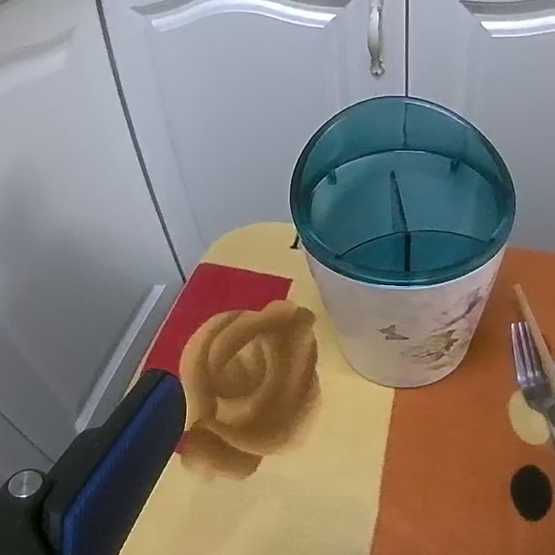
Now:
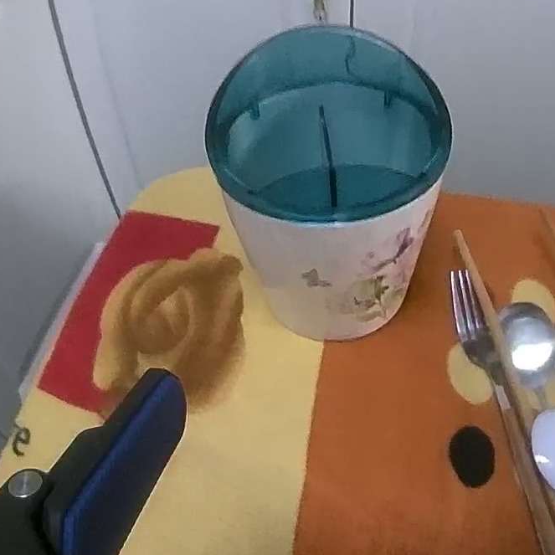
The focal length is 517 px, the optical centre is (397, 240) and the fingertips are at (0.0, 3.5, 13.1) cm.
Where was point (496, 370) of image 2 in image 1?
[553, 414]
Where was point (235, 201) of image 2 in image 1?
[320, 263]
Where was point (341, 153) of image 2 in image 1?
[414, 218]
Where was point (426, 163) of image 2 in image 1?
[494, 230]
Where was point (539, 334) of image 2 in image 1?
out of view
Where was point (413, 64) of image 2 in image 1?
[477, 132]
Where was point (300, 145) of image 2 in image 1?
[375, 209]
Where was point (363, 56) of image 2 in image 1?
[431, 124]
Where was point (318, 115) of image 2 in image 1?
[390, 181]
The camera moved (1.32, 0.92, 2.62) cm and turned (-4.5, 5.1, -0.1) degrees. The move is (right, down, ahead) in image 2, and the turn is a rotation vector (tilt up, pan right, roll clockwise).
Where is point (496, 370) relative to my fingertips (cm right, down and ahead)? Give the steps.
Match in image 1: (553, 414)
Lens distortion: too large to triangulate
Estimated depth ~ 28.9 cm
Right of the camera ~ 5.7 cm
Down from the camera ~ 7.5 cm
Offset = (right, down, depth) - fingertips = (5.7, 7.5, 28.9) - (0.0, 3.5, 13.1) = (5.7, 4.0, 15.8) cm
Between the fingers? no
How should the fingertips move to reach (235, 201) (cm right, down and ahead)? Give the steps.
Match in image 1: (320, 263)
Lens distortion: too large to triangulate
Estimated depth ~ 21.8 cm
Right of the camera ~ -7.1 cm
Down from the camera ~ -1.7 cm
Offset = (right, down, depth) - fingertips = (-7.1, -1.7, 21.8) - (0.0, 3.5, 13.1) = (-7.1, -5.2, 8.7) cm
Between the fingers? no
